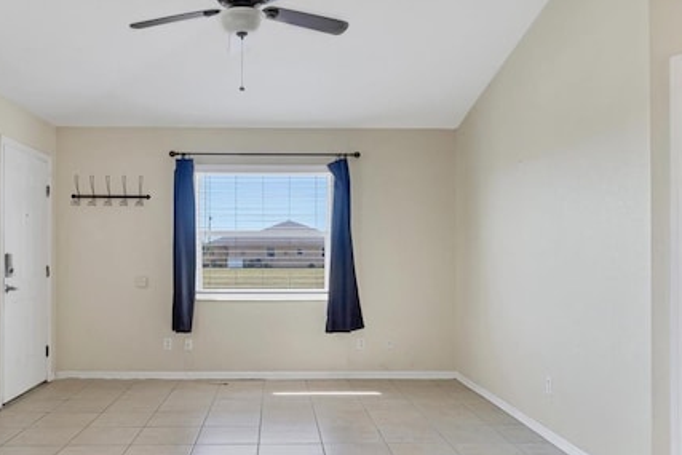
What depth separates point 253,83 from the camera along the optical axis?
4329 millimetres

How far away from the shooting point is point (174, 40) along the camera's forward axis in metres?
3.66

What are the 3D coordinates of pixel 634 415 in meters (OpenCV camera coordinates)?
(1.46, 0.95, 2.78)

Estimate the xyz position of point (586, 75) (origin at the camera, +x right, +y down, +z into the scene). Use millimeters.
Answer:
(1401, -869, 3239)

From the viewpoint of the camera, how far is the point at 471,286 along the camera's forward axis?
4.93 m

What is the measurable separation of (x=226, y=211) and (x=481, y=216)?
242 centimetres

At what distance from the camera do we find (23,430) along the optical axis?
338cm

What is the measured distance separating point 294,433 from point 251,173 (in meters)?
2.63

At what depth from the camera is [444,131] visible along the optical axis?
5369mm

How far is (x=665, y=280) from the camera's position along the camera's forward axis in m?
2.65

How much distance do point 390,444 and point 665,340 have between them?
1.66m

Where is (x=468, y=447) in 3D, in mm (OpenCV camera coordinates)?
(799, 1405, 3386)

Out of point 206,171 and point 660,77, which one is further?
point 206,171

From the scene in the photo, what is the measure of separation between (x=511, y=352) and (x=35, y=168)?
429cm

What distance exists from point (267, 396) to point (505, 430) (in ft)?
6.20

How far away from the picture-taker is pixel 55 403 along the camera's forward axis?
402 cm

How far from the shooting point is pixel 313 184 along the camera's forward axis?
17.5 feet

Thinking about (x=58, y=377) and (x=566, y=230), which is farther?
(x=58, y=377)

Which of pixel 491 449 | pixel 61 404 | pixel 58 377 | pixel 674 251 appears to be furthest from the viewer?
pixel 58 377

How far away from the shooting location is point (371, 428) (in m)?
3.68

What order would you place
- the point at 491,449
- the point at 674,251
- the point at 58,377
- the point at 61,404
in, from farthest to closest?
the point at 58,377 > the point at 61,404 > the point at 491,449 > the point at 674,251

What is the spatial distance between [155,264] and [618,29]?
404 cm

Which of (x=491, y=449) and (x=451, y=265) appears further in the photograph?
(x=451, y=265)
